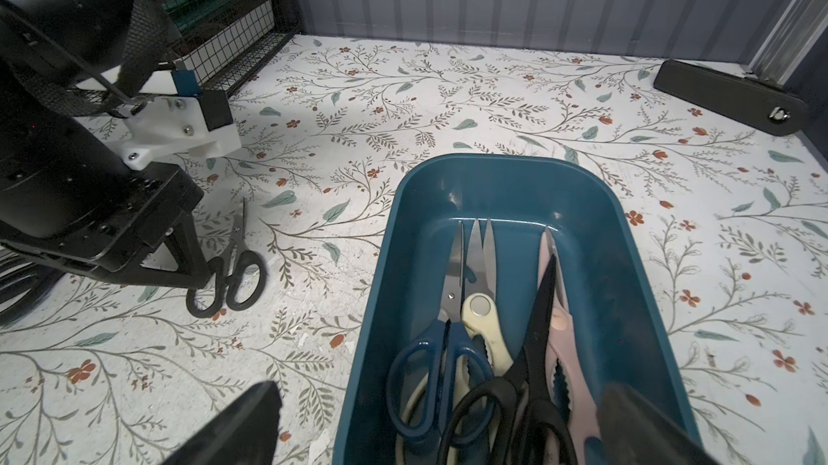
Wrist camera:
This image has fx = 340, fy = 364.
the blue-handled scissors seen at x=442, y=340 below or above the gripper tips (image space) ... above
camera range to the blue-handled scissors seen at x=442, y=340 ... 23 cm
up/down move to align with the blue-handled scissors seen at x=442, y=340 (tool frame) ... 9 cm down
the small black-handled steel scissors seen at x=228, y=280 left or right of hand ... left
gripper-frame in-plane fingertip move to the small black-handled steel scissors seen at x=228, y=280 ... 18 cm left, then 9 cm down
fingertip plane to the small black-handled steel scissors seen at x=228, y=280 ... 17 cm
